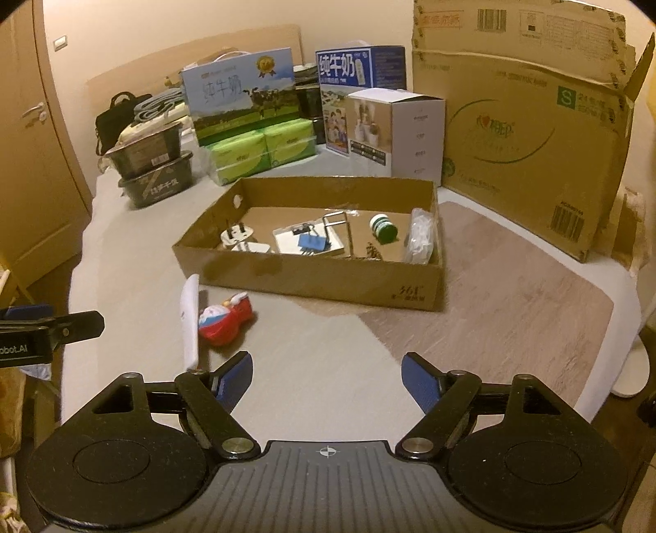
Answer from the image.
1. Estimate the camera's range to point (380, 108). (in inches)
16.8
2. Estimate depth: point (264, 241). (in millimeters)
468
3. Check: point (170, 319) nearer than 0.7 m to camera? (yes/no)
Yes
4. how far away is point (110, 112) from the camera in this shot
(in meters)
1.123
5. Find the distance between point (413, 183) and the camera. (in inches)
17.6
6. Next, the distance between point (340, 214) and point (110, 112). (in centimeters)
154.4
